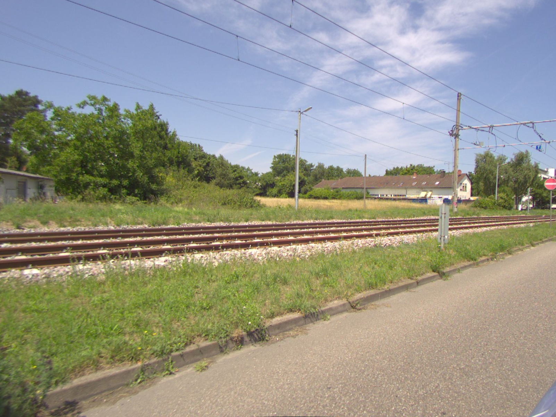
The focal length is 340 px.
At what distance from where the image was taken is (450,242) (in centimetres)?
1026

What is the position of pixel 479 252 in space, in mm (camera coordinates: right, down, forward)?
(5371, 1125, 8923)

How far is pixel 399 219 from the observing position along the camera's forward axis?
2033cm

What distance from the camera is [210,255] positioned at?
5.87 metres

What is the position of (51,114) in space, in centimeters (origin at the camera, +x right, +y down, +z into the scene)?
(-1727, -696, 2727)

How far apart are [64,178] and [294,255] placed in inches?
982

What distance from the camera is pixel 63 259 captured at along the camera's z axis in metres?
5.44

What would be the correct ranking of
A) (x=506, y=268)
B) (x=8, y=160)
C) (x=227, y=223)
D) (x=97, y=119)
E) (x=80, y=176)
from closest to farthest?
(x=506, y=268)
(x=227, y=223)
(x=80, y=176)
(x=97, y=119)
(x=8, y=160)

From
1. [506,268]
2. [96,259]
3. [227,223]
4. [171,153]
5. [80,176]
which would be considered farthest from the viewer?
[171,153]

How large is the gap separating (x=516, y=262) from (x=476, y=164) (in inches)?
3135

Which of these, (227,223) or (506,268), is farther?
(227,223)

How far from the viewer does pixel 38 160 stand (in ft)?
89.8

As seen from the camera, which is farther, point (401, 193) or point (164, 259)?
point (401, 193)

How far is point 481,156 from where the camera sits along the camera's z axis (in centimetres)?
7601

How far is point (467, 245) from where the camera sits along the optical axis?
10.1m

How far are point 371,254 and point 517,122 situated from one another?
26251 mm

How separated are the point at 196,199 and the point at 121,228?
17.5 meters

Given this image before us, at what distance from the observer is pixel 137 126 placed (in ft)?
91.1

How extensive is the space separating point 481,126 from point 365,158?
14548 mm

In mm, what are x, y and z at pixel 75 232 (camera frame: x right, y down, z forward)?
(-5448, 629, 9635)

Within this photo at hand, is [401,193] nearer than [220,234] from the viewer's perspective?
No

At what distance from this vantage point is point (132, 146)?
27.5 metres

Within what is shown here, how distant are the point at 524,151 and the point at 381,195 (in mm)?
29974
